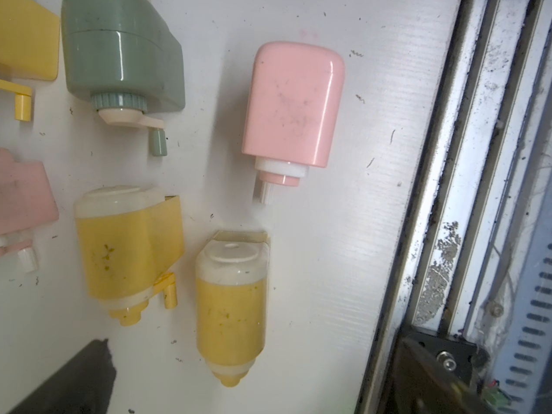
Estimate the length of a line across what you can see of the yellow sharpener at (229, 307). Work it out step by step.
Real size ≈ 4.2 cm
Opposite edges: (196, 306), (265, 310)
Size in the image = √((265 - 196)² + (310 - 306)²) = 69 px
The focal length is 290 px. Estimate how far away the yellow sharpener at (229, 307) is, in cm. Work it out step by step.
Depth = focal length × real size / size in the image = 290 × 4.2 / 69 = 17.7 cm
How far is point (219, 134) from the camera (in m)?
0.25
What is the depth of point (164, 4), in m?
0.24
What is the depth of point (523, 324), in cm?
23.5
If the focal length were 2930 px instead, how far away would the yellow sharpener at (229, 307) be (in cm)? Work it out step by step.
Depth = focal length × real size / size in the image = 2930 × 4.2 / 69 = 178.3 cm
